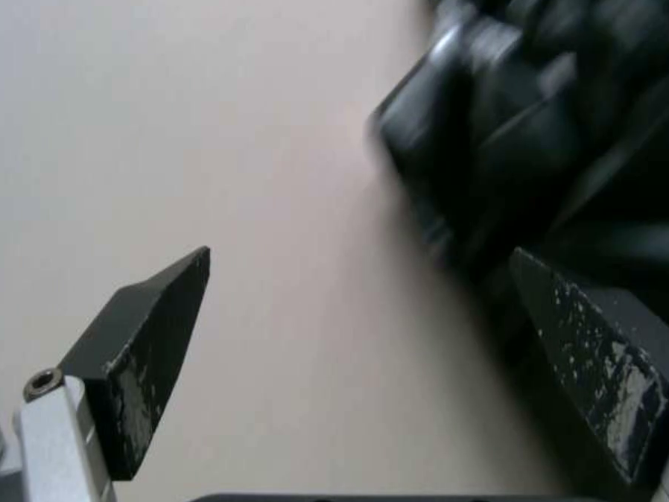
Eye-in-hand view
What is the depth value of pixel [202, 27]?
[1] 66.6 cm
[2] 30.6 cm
[2]
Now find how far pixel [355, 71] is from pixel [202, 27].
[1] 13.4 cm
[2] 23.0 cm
[1]
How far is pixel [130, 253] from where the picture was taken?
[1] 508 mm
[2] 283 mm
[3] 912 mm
[2]
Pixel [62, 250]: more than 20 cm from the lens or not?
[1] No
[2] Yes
[2]
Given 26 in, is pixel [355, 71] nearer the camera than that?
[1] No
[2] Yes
[2]
